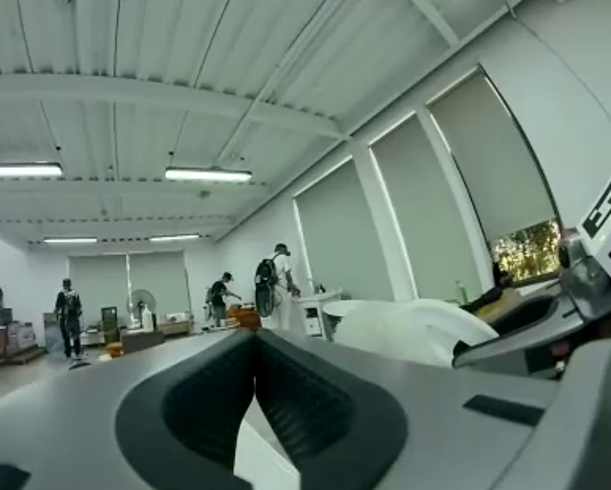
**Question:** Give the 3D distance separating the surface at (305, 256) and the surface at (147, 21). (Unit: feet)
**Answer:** 12.7

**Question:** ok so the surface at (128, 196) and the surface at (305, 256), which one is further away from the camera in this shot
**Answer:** surface at (305, 256)

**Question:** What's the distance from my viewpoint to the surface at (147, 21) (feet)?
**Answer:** 3.2

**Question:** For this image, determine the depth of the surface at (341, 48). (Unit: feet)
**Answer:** 5.8

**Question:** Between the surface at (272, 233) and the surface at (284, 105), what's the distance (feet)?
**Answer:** 9.4

